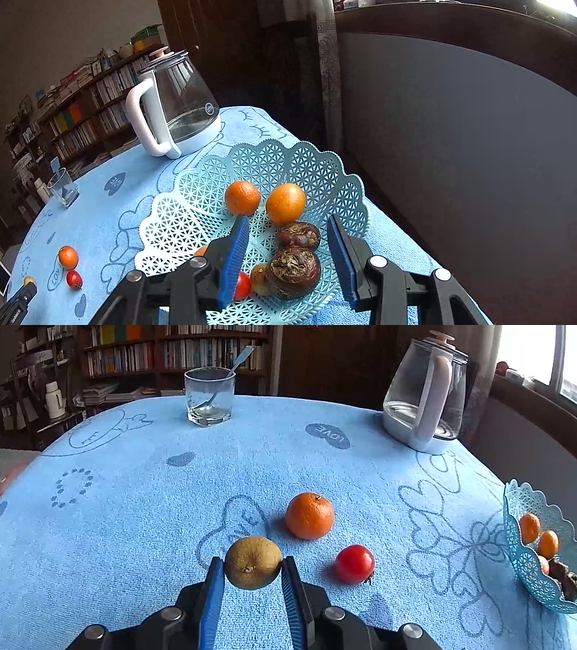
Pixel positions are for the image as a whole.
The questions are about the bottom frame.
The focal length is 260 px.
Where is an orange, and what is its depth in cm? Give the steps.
Pixel: (309, 515)
Opposite edges: (298, 539), (320, 494)
Apparent span = √((320 - 298)² + (539 - 494)²) = 50 px
True span ≈ 3.9 cm
Distance from the camera = focal length · true span / apparent span = 260 · 3.9 / 50 = 20.3 cm
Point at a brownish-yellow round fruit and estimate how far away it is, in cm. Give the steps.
Pixel: (252, 561)
Opposite edges: (225, 563), (281, 563)
Apparent span = 281 - 225 = 56 px
True span ≈ 2.6 cm
Distance from the camera = focal length · true span / apparent span = 260 · 2.6 / 56 = 12.1 cm
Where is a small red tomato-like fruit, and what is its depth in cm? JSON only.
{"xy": [355, 563], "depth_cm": 16.7}
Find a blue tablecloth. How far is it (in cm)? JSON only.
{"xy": [120, 522], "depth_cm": 20.2}
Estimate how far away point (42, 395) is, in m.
1.303
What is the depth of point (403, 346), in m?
1.209
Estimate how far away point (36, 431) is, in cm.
123.4
